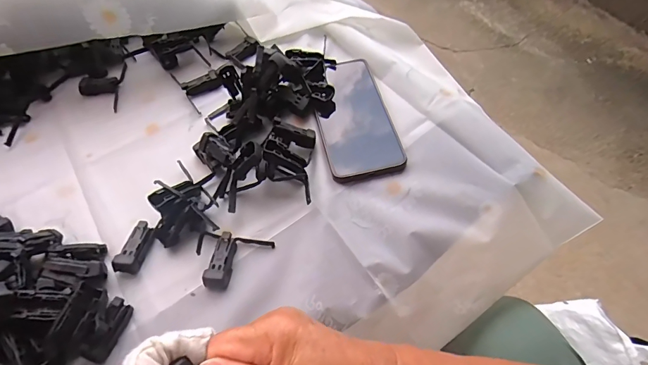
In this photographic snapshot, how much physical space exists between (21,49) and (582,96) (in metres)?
1.34

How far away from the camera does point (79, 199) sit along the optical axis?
15.88 inches

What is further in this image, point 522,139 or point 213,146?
point 522,139

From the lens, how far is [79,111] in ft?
1.55

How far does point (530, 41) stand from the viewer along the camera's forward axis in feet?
4.46

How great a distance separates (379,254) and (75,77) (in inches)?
17.40

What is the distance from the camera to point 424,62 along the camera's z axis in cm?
53.3

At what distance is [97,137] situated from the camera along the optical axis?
44.7 cm

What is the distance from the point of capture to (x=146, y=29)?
474 mm

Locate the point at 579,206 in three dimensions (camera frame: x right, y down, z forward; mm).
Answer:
(239, 22, 369)

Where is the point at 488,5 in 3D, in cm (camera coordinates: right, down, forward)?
(61.4, -65.9, 147.0)

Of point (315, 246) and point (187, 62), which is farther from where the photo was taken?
point (187, 62)

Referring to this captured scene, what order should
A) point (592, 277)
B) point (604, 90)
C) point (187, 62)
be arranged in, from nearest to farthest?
point (187, 62)
point (592, 277)
point (604, 90)

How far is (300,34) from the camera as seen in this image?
0.52m

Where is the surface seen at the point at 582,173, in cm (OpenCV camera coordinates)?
(67.6, -2.3, 102.8)

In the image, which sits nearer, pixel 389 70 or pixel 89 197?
pixel 89 197

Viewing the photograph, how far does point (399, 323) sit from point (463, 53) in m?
1.21

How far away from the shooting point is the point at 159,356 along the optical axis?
221 millimetres

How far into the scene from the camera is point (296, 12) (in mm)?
531

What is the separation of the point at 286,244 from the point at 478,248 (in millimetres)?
172

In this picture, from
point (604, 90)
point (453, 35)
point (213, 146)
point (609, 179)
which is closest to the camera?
point (213, 146)

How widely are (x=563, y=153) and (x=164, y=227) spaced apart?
1071 millimetres

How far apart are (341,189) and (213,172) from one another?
13.4 centimetres
